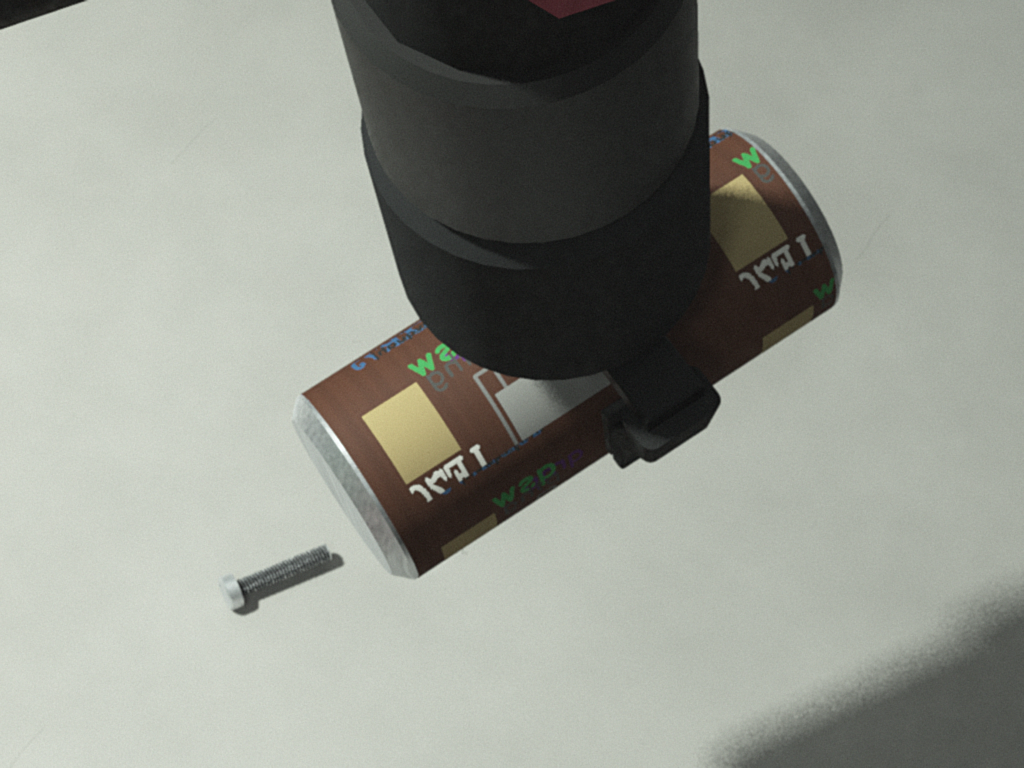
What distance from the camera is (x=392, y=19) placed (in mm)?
395

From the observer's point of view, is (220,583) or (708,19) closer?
(220,583)

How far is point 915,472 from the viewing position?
0.789 m

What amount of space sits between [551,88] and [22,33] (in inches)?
20.75

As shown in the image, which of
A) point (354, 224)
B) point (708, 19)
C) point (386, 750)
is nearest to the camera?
point (386, 750)

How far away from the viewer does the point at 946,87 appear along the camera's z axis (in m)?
0.891

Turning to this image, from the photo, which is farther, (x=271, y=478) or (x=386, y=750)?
(x=271, y=478)

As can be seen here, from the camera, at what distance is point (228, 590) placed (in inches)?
28.95

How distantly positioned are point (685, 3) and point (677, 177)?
0.055 m

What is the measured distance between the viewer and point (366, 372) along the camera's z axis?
0.550 m

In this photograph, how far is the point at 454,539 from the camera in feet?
1.808

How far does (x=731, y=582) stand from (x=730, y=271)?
0.228 m

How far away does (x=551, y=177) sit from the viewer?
0.422 metres

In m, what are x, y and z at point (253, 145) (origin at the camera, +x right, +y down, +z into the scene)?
(-0.096, -0.088, 0.855)

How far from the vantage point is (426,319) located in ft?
1.650

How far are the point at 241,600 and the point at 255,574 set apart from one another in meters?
0.010

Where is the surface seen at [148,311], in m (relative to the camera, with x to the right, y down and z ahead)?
(-0.127, -0.025, 0.809)
